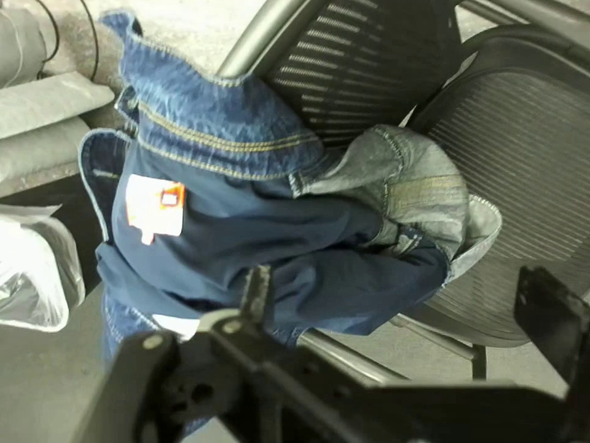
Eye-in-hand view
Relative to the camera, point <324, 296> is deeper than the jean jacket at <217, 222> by 0.051 m.
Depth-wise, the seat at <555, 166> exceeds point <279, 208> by 0.412 m.
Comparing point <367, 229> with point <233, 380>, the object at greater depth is point <367, 229>.
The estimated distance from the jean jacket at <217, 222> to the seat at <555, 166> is 0.652 m.
